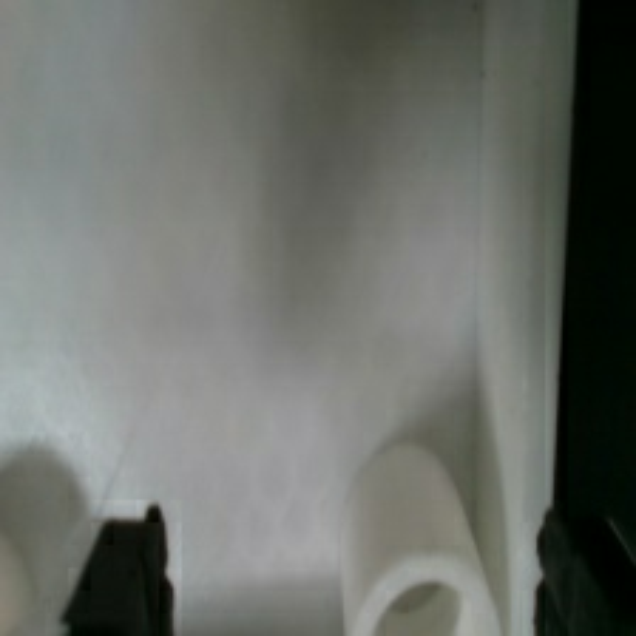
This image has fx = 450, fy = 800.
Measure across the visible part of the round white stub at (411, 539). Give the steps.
Physical size: about 3.2 cm
Opposite edges: (342, 539), (472, 539)
Apparent size = 472 - 342 = 130 px
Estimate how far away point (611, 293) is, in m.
0.112
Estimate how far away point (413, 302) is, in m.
0.109
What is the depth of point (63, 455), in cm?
11.3
